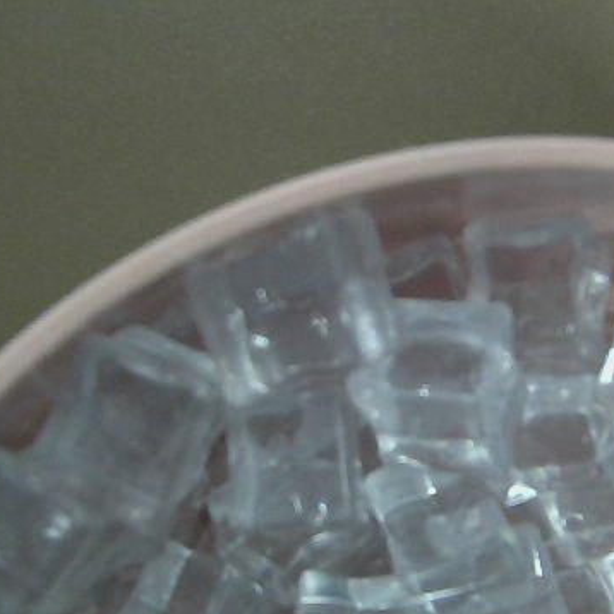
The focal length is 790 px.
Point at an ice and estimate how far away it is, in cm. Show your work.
Location: (546, 264)
Edges: (535, 218), (545, 370)
Span in pixels = √((545 − 535)² + (370 − 218)²) = 152 px
Real span ≈ 2.5 cm
Depth = focal length × real span ÷ span in pixels = 790 × 2.5 ÷ 152 = 13.0 cm
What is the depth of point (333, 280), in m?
0.11
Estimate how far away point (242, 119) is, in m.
0.18
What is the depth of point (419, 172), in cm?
9.4
